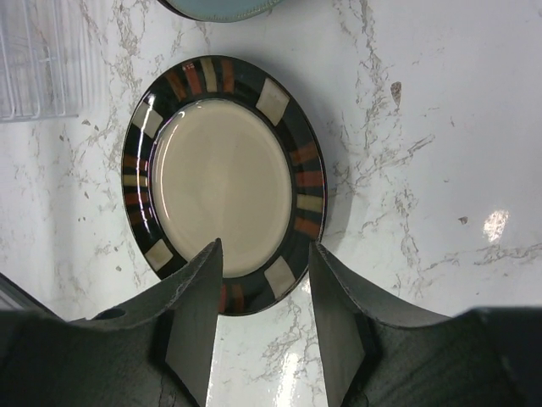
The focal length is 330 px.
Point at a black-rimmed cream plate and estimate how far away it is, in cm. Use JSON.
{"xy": [223, 163], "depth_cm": 29.4}
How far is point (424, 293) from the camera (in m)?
0.233
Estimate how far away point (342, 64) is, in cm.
23.8
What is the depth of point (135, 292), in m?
0.403
